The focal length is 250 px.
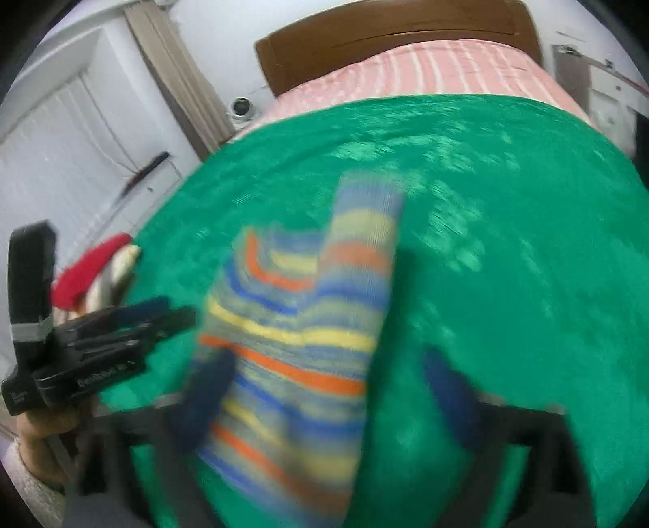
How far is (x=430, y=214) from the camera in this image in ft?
0.862

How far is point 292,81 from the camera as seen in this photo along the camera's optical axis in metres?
1.259

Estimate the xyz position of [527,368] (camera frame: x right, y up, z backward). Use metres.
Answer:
(0.149, -0.066, -0.132)

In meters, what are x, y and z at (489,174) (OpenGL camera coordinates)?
(0.227, 0.146, -0.273)

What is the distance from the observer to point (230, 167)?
2.114 ft

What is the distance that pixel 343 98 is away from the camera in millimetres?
865

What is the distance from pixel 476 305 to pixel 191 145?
7.850 ft

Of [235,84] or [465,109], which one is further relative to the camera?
[235,84]

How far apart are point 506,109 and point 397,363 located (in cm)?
67.5

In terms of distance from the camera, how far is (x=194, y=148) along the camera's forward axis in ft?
5.822

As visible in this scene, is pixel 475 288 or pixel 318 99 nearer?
pixel 475 288

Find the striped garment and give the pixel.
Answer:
[292, 349]

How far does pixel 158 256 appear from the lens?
44.9 centimetres

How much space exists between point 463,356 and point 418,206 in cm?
18.9

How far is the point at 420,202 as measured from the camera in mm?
282

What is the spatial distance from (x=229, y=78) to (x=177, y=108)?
1.660 feet

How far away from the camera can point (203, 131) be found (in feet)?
5.455

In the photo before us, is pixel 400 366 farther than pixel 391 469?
Yes
